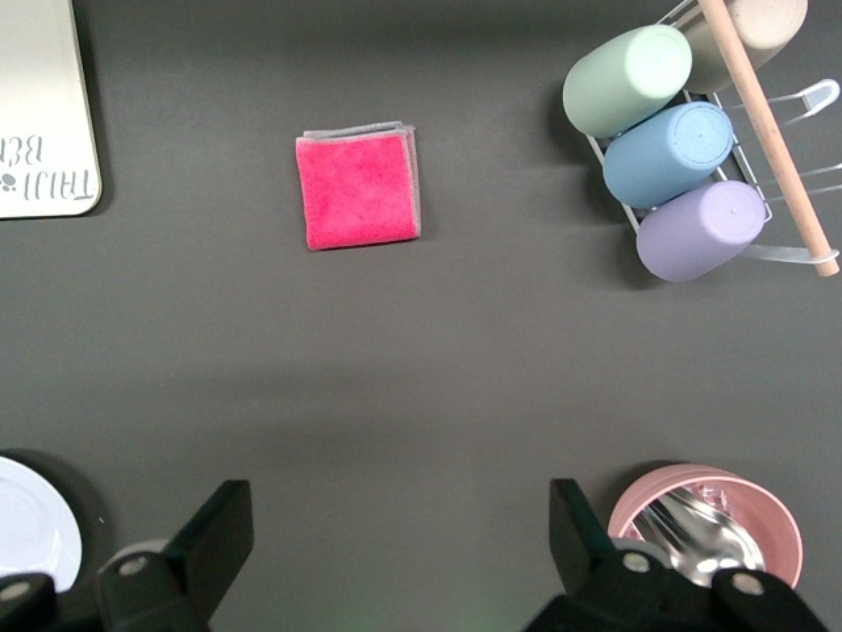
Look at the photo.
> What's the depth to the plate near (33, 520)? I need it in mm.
It's roughly 623 mm from the lens.
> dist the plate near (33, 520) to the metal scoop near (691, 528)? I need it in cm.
Best guess: 78.5 cm.
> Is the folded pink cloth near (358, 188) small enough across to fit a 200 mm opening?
yes
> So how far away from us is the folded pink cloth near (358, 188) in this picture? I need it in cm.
Maybe 53.4 cm.
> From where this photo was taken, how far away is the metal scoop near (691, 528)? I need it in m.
I'd estimate 0.567 m.
